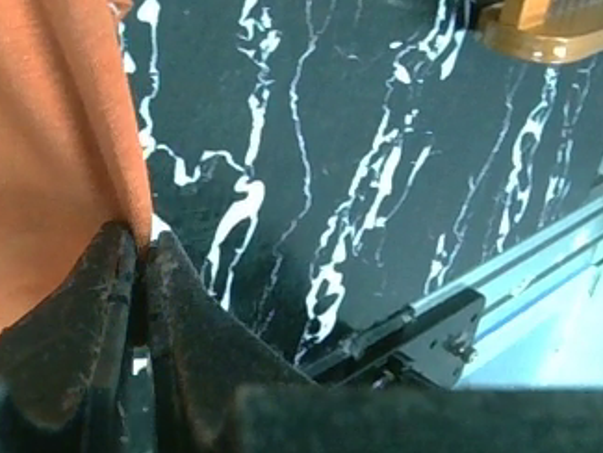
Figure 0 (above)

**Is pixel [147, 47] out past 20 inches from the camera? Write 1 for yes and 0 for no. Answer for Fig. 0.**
0

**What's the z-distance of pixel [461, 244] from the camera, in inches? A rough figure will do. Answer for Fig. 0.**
Around 18 inches

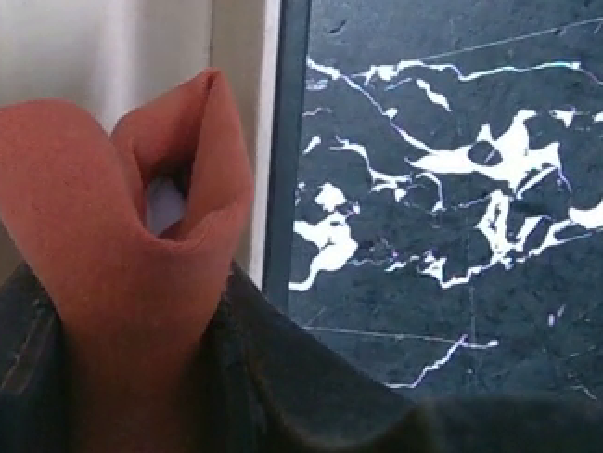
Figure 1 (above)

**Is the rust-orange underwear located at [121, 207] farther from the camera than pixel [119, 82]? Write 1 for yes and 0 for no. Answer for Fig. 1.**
0

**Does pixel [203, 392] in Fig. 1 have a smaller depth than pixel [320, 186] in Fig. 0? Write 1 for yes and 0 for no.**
1

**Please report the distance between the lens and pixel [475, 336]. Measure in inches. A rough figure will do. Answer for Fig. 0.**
Around 21 inches

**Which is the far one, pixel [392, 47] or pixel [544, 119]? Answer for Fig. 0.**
Pixel [544, 119]

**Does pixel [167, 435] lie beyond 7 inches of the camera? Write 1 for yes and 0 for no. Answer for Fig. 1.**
0

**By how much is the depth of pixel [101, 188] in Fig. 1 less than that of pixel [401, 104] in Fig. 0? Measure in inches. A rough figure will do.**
9 inches

